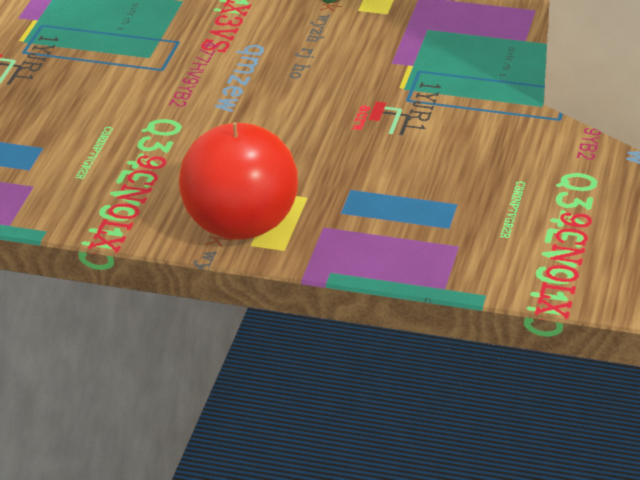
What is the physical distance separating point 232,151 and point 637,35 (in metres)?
0.282

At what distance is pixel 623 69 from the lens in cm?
129.7

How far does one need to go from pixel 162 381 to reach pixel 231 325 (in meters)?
0.278

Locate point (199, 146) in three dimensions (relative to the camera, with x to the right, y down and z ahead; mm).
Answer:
(-77, -60, 1229)

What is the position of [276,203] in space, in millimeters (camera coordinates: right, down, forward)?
(-28, -23, 1223)

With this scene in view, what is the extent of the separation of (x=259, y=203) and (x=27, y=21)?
0.348 m

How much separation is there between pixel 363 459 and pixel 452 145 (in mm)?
1013

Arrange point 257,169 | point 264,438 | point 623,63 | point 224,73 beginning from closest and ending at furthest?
point 257,169 → point 623,63 → point 224,73 → point 264,438

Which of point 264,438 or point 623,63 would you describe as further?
point 264,438

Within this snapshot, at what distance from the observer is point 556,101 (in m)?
1.358

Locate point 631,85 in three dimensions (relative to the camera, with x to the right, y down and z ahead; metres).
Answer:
(0.210, -0.104, 1.299)

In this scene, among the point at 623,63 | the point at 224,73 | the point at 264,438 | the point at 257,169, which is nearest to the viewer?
the point at 257,169

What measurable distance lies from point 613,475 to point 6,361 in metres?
0.852

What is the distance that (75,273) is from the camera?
126.9 centimetres

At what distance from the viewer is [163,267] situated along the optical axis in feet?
4.085

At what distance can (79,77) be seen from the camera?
1411mm

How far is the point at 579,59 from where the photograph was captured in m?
1.322

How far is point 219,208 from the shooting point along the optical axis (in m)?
1.216

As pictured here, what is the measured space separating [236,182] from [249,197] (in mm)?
13

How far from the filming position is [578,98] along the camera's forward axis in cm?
134.1

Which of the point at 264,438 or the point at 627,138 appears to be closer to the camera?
the point at 627,138

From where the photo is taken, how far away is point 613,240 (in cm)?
124.6
